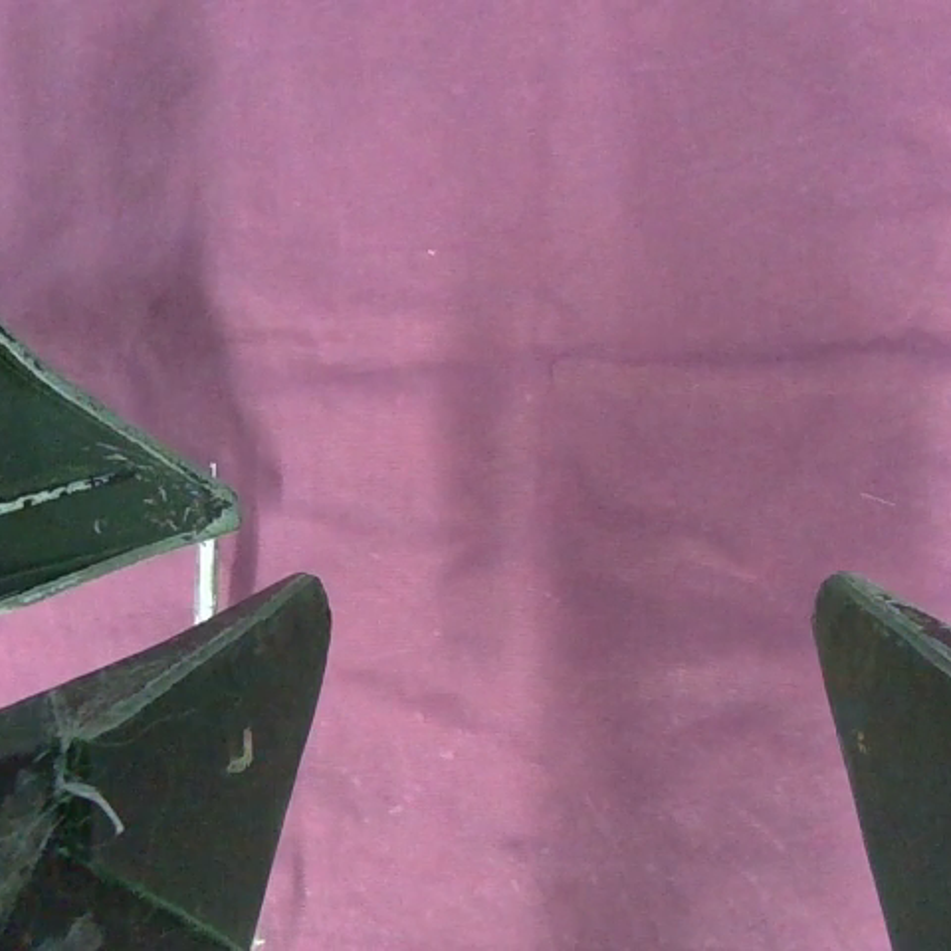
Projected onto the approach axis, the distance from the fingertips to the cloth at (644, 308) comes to 13.6 cm.
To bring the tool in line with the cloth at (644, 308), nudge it right.
